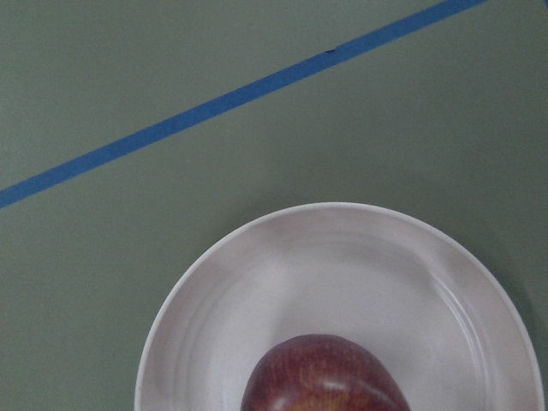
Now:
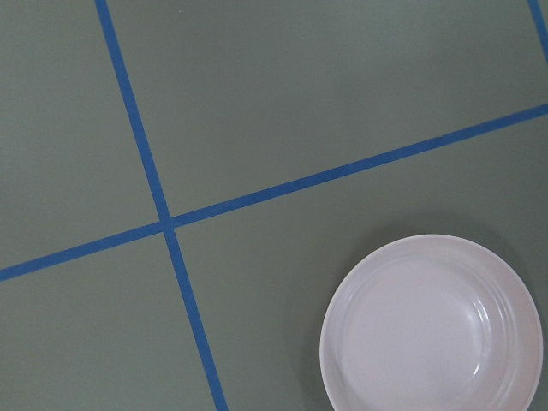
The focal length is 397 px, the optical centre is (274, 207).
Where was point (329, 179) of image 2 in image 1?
[157, 137]
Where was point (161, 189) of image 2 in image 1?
out of view
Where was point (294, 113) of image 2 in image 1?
[96, 44]
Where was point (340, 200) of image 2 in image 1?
[177, 168]
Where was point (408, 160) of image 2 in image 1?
[280, 93]
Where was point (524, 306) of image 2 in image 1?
[497, 312]
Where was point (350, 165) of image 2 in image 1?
[189, 112]
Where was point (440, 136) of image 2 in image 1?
[330, 49]
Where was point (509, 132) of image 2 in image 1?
[445, 27]
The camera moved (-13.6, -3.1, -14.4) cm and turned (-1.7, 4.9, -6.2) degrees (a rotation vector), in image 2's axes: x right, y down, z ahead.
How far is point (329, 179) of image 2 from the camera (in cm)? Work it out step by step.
Same point in image 1: (157, 137)
Lens distortion: small
Without the rotation = (157, 137) rotated by (1.7, -4.9, 6.2) degrees = (128, 108)
Disparity in x = 128 - 329 = -201 px
Pixels from centre = 128 - 274 = -146 px
Depth = (focal length × move right - pixels from centre × move ahead) / disparity = (397 × (-13.6) - (-146) × (-14.4)) / (-201) = (-5399.2 - 2102.4) / (-201) = -7501.6 / (-201) = 37.3 cm
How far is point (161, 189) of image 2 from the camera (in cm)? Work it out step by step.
Same point in image 1: out of view, so can't triangulate
Depth ≈ 36.3 cm
